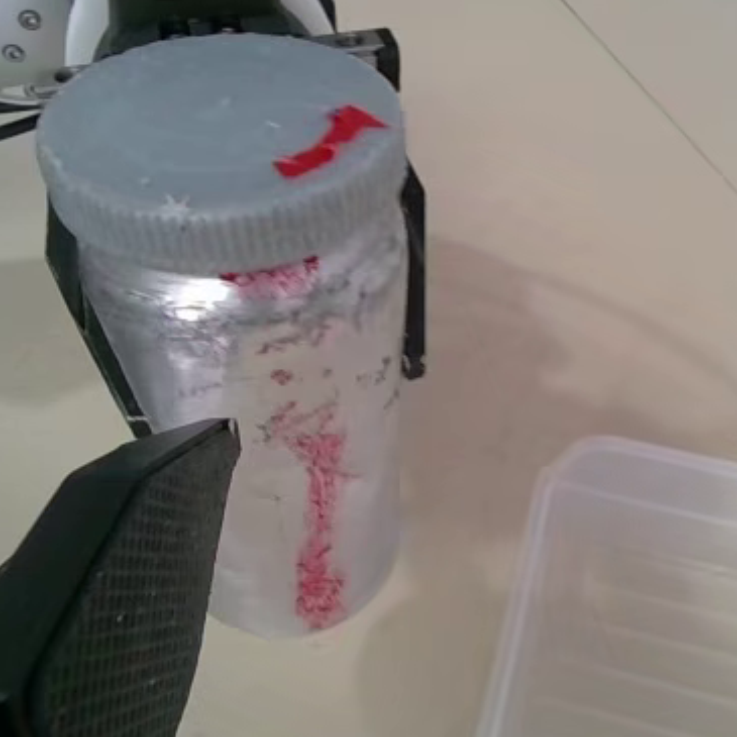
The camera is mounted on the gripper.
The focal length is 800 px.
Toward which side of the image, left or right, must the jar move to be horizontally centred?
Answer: right
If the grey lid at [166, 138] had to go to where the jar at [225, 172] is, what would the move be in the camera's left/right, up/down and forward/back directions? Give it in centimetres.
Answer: 0.9cm right / 0.6cm down / 0.4cm back
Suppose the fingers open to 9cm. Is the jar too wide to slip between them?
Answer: no
